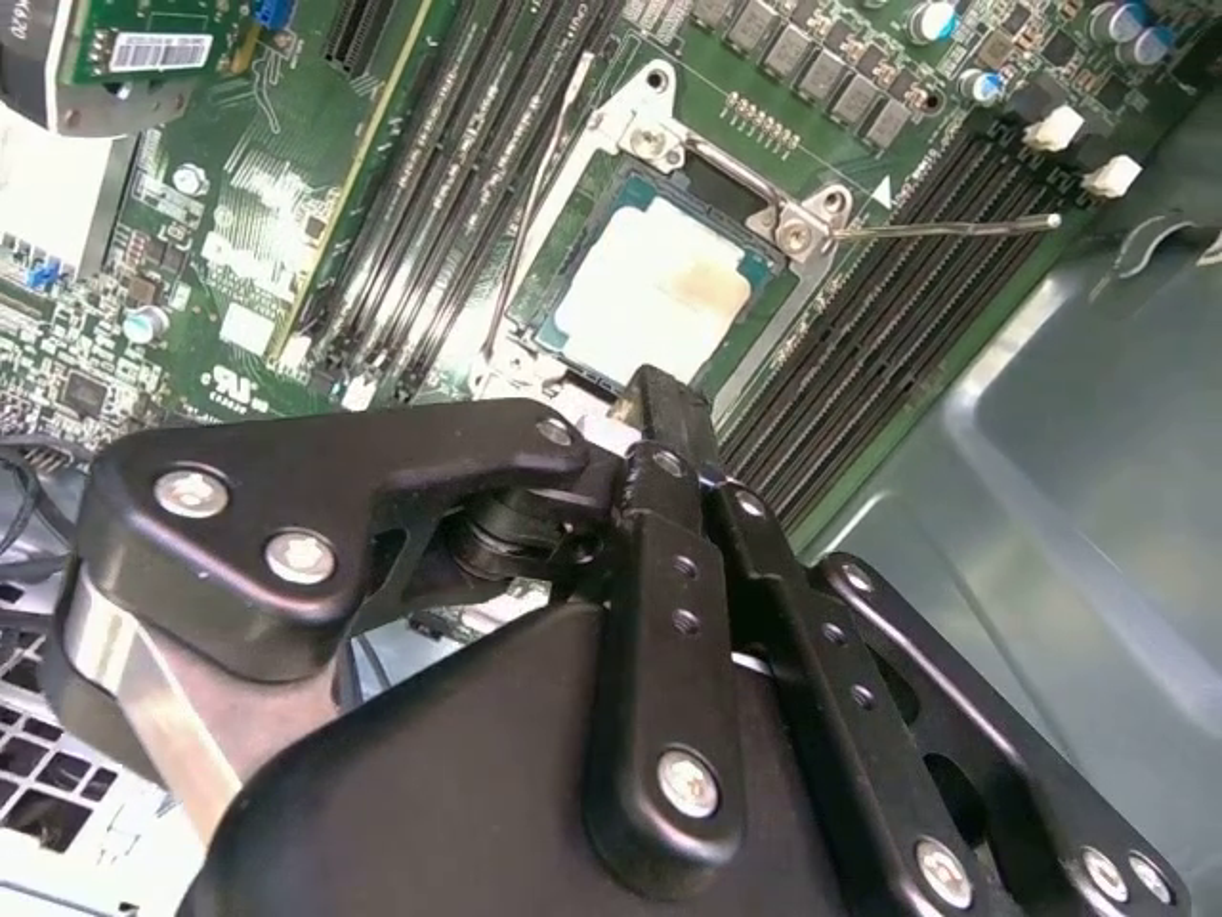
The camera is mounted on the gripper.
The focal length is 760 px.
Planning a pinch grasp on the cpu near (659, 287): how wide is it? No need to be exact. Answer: 4cm, roughly.
